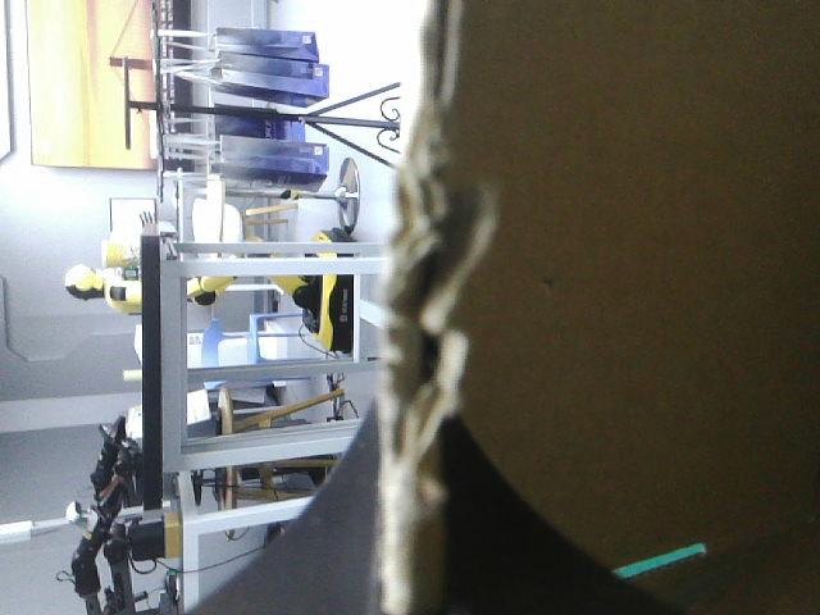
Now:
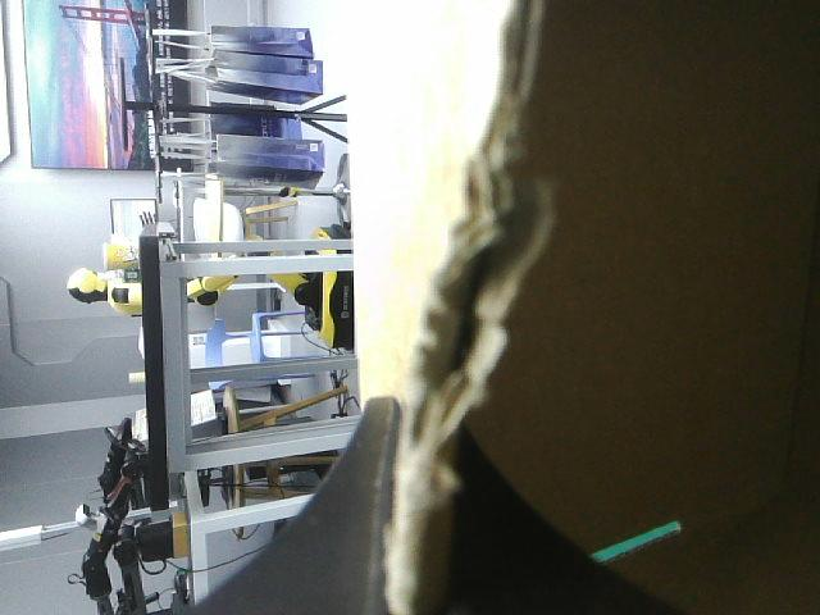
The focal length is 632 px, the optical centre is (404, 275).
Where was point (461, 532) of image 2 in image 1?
on the gripper
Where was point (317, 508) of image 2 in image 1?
on the gripper
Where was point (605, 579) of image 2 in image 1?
on the gripper
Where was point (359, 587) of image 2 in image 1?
on the gripper
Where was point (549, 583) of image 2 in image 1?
on the gripper
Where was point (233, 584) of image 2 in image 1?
on the gripper
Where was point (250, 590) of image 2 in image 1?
on the gripper
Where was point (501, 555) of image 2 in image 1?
on the gripper
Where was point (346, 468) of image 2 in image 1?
on the gripper
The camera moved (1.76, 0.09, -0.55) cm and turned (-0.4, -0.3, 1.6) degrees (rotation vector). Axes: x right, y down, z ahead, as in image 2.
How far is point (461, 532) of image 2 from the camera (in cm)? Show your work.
Match in image 1: it moves with the camera, so can't triangulate
Depth by eye ≈ 7.3 cm
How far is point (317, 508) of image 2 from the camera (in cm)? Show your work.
Match in image 1: it moves with the camera, so can't triangulate
Depth by eye ≈ 8.0 cm
